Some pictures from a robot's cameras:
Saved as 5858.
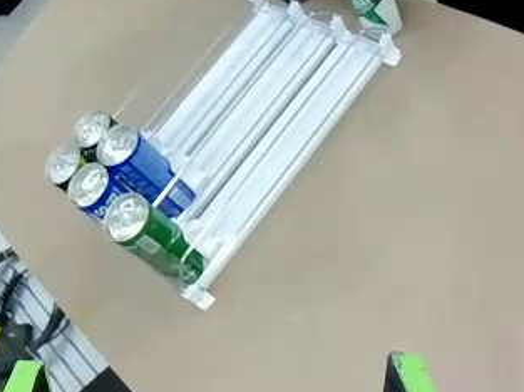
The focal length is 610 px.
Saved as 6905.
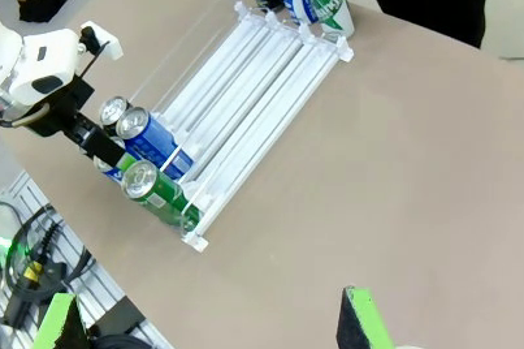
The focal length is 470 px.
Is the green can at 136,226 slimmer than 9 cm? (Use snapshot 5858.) Yep
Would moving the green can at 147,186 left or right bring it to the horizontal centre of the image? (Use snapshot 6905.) Right
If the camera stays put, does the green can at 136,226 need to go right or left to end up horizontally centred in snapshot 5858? Right
